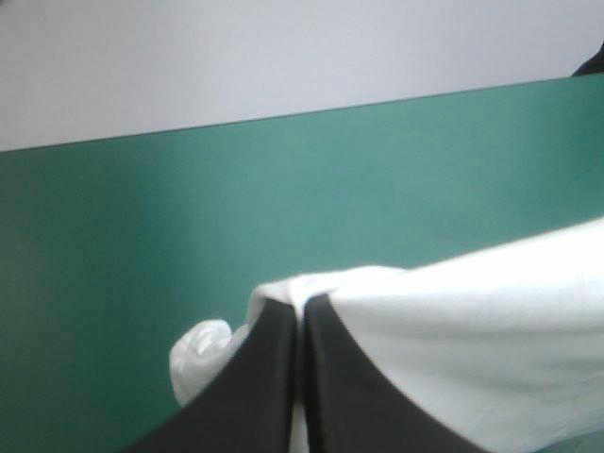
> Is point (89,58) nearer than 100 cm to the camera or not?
Yes.
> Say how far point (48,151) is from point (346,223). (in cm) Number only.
36.6
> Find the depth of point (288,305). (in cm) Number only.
10.7
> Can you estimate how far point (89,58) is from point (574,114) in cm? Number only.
68.2
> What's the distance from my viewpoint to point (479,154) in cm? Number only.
60.7
